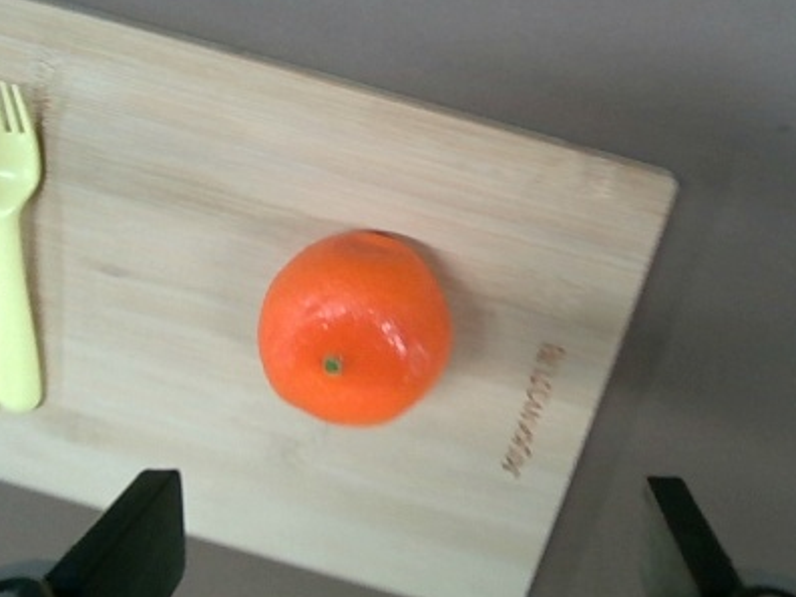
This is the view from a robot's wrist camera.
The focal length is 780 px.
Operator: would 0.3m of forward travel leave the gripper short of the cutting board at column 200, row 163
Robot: No
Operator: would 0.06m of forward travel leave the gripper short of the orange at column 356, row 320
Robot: Yes
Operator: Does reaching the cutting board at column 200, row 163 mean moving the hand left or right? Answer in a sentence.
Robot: To bring the tool in line with the cutting board at column 200, row 163, nudge it left.
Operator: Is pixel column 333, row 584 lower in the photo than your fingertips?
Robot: Yes.
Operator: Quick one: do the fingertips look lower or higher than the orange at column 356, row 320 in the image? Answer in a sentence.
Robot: The fingertips are lower in the image.
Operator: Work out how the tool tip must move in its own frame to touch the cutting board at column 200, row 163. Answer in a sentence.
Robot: The TCP reaches the cutting board at column 200, row 163 after a tool-frame translation of 0.100m to the left, 0.073m up and 0.169m forward.
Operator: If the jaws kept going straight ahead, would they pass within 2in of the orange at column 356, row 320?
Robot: Yes
